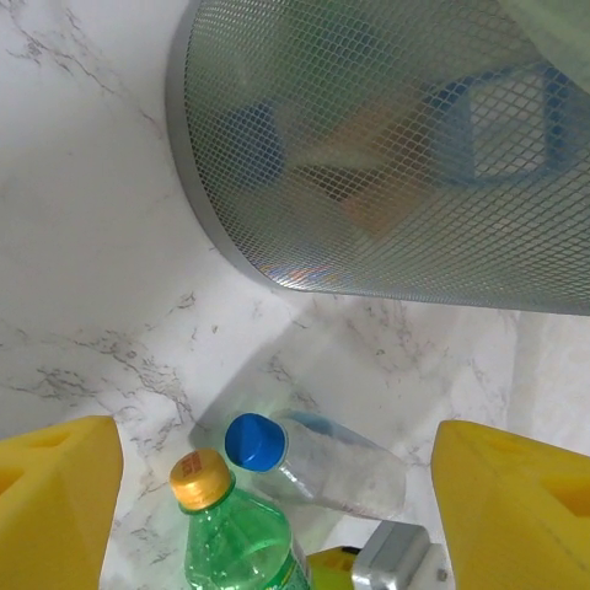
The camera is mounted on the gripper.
Give the lateral move that would center the gripper on the yellow cap located at [202, 478]. (Unit: centimeters) No need to be exact.
Answer: left: 4 cm
Distance the end effector must still advance to draw even with the green bottle located at [242, 547] (centimeters)? No need to be exact.
Answer: 8 cm
Ignoring left-right and up-down, how far ahead of the fingers along the gripper's pointing direction is the blue-capped bottle located at [305, 460] (centimeters)? No need to be exact.
Answer: 13 cm
How far must the end effector travel sideways and vertically to aim directly at the green bottle located at [242, 547] (centimeters)? No need to be exact.
Answer: left: 2 cm / down: 16 cm
How far do you have to raise or lower the gripper, in its own frame, to point straight at the yellow cap located at [202, 478] (centimeters)? No need to be exact.
Answer: down: 13 cm
